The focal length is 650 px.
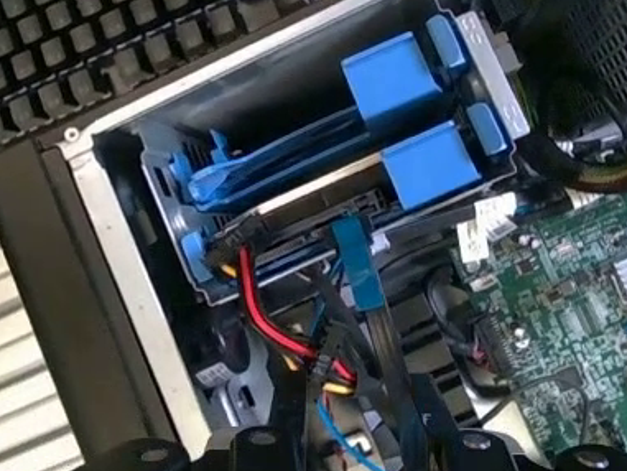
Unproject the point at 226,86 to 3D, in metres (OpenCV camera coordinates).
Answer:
(-0.030, -0.051, 0.218)

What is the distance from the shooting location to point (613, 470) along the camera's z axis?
0.341 feet

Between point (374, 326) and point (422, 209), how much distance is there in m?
0.047

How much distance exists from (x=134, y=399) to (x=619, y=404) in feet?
0.806

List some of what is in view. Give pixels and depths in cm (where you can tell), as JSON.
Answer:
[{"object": "green motherboard", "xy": [604, 305], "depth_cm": 32.9}, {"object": "black keyboard", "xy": [27, 9], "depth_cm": 35.3}, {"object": "red cable", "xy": [269, 325]}, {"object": "disk", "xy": [412, 162], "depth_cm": 20.7}]

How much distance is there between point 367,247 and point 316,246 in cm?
4.4

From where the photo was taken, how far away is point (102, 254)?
20.9 centimetres

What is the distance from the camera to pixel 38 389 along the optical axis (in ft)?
1.291

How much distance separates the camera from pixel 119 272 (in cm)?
20.8

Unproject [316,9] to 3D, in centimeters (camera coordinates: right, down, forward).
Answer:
(0.1, -7.1, 19.8)

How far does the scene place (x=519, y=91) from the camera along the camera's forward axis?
25.8 centimetres

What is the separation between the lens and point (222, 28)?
0.336m

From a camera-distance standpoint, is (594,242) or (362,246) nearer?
(362,246)

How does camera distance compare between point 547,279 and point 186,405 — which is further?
point 547,279

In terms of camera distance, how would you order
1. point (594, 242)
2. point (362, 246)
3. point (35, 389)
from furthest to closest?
point (35, 389) > point (594, 242) > point (362, 246)

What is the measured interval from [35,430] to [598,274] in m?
0.333

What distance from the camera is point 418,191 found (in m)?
0.208

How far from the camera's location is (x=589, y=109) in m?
0.289
